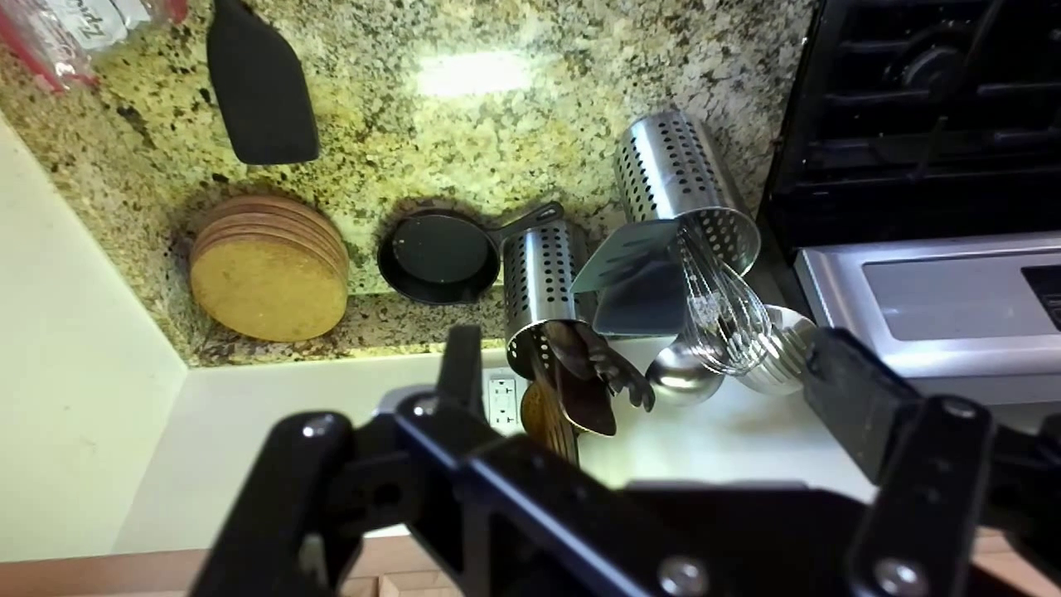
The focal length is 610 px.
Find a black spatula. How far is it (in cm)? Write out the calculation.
Position in the image: (255, 67)
Edge pixels: (215, 93), (300, 69)
Apparent span = sqrt((300 - 215)^2 + (93 - 69)^2) = 88 px
Real span ≈ 9.7 cm
Depth = focal length * real span / apparent span = 610 * 9.7 / 88 = 67.2 cm
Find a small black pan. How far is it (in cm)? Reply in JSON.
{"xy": [440, 251], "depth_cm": 80.4}
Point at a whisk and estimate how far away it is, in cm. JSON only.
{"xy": [727, 317], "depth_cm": 62.7}
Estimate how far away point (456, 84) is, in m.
0.65
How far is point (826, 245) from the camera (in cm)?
71.8
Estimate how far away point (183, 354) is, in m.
0.79
